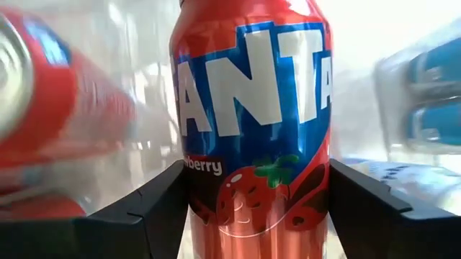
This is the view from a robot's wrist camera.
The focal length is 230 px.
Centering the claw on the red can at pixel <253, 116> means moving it 0 cm to the left and 3 cm up.
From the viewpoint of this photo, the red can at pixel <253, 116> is 7 cm away.
